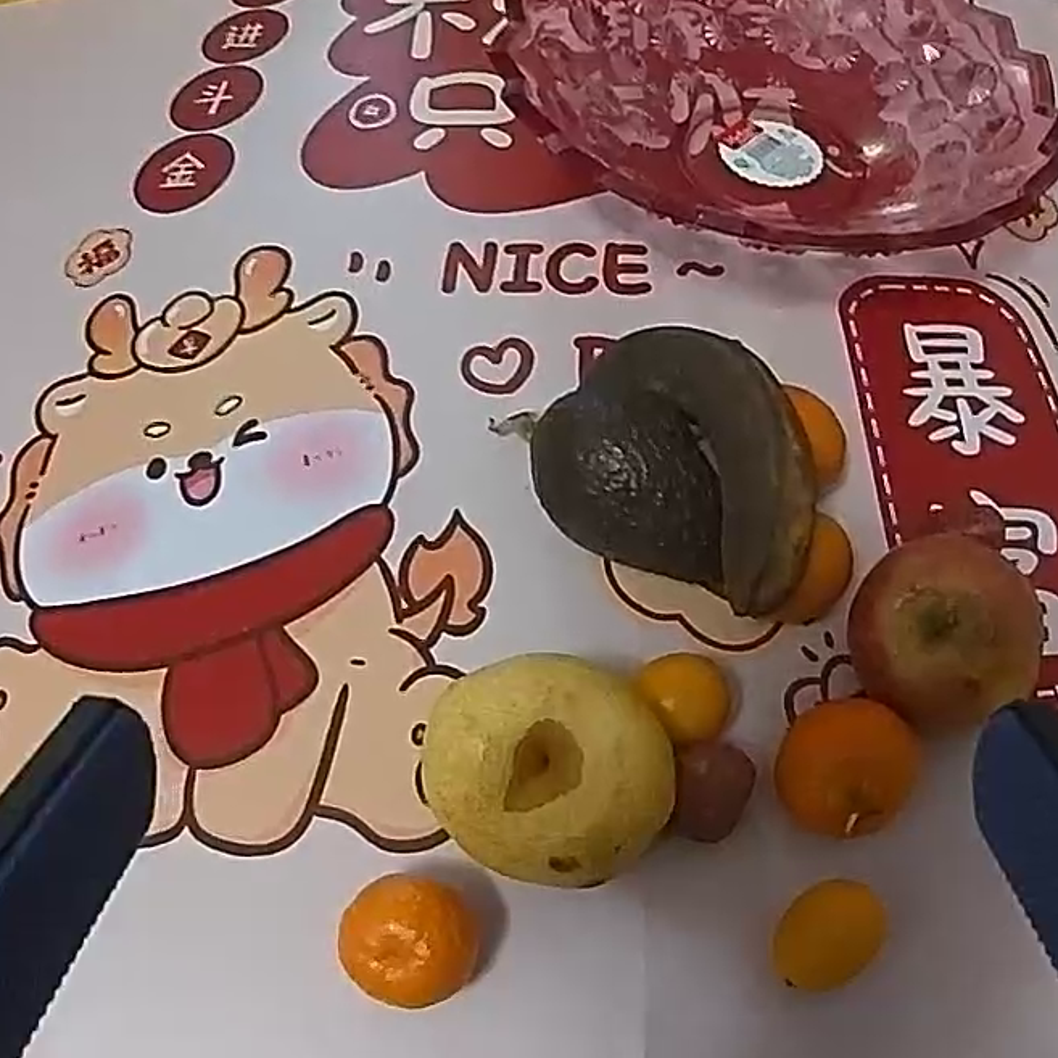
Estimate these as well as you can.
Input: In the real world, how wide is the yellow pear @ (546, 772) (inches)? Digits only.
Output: 2.8
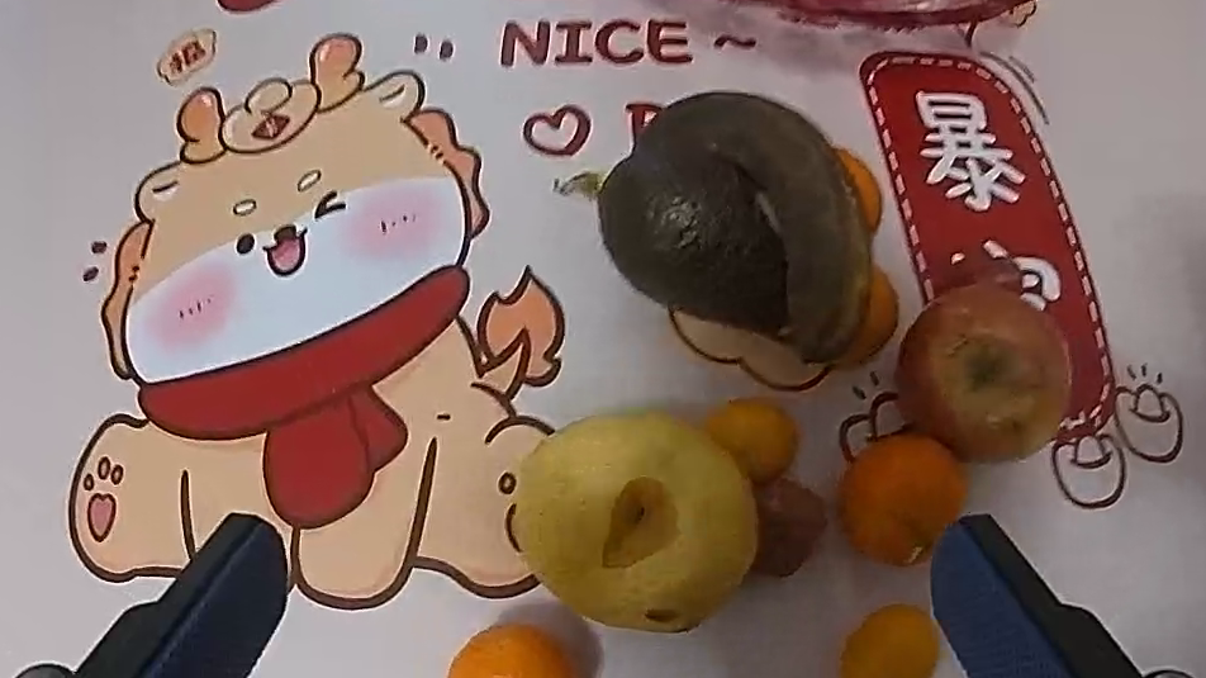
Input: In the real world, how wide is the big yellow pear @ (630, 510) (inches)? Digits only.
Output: 2.8
